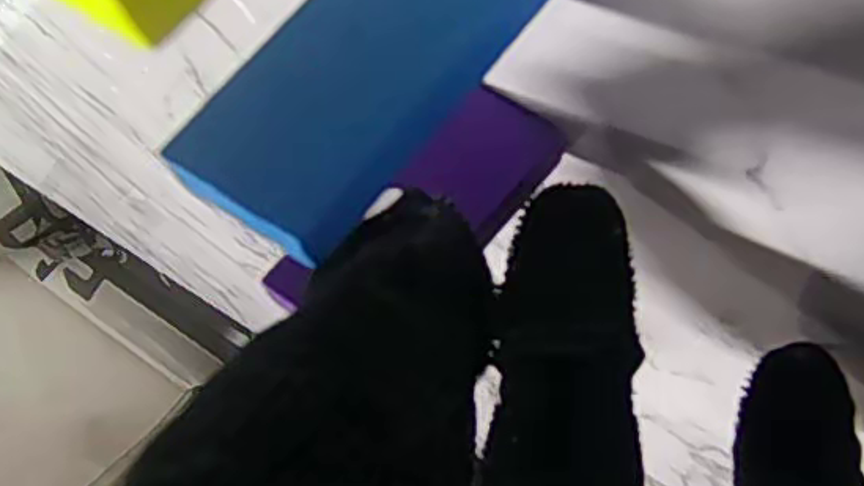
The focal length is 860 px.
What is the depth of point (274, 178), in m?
0.09
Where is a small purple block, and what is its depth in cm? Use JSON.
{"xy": [488, 158], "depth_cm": 12.7}
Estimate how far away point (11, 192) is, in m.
0.87
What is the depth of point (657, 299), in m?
0.16
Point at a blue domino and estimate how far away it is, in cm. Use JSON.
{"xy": [299, 142], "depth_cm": 9.2}
